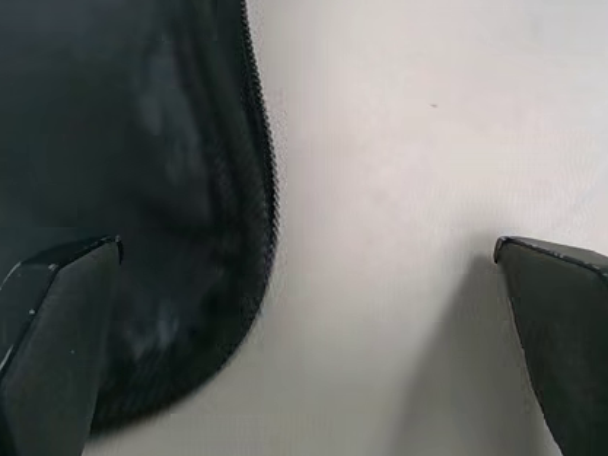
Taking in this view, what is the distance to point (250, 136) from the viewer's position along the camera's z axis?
0.381ft

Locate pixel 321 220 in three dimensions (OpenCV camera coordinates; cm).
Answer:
(0.3, -0.1, 11.3)

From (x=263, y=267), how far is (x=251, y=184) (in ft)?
0.055

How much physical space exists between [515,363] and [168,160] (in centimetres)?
7.4

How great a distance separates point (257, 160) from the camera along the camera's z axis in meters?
0.115

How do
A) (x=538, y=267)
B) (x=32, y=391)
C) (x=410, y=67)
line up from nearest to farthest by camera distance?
(x=32, y=391), (x=538, y=267), (x=410, y=67)

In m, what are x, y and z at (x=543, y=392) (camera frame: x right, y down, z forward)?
(0.036, 0.025, 0.091)

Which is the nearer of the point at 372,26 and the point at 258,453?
the point at 258,453

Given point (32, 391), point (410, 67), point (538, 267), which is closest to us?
point (32, 391)

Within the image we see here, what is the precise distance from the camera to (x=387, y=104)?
0.122 m

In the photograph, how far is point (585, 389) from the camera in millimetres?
80

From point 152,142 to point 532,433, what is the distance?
0.087 m

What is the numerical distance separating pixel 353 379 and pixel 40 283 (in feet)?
0.183

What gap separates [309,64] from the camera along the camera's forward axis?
0.412 ft

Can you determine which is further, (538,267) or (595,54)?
(595,54)

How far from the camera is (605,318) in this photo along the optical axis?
0.075 meters

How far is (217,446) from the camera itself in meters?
0.099

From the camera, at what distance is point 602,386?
0.077 meters

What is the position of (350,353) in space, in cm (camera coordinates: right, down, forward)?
(0.8, 2.2, 10.4)

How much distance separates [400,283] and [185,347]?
4.1 cm

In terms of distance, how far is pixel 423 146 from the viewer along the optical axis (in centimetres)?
11.9

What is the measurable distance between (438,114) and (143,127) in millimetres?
61
